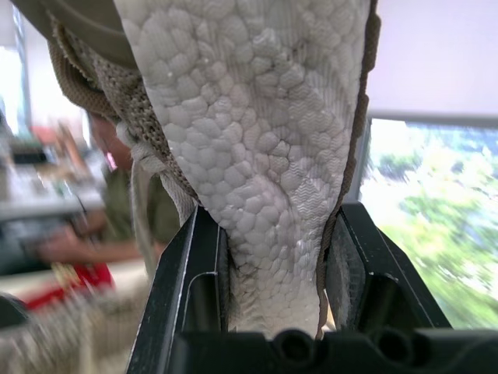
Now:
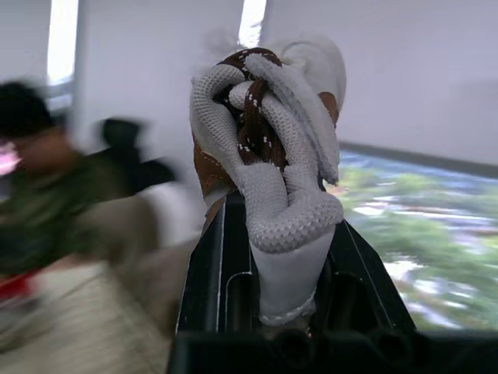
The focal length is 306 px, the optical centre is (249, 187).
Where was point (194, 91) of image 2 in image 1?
moved
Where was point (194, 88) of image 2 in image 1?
moved
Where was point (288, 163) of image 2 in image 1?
moved
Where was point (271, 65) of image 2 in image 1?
moved
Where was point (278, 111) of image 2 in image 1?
moved
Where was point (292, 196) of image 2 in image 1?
moved
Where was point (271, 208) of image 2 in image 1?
moved
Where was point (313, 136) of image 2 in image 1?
moved
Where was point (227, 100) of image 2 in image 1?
moved
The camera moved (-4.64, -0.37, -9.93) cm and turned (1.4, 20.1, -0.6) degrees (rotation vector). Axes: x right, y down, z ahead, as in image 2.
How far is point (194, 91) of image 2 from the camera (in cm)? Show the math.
Match in image 1: it moved, so can't triangulate
Estimated depth ≈ 8.0 cm
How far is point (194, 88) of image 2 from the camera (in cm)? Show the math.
Match in image 1: it moved, so can't triangulate
Estimated depth ≈ 8.0 cm
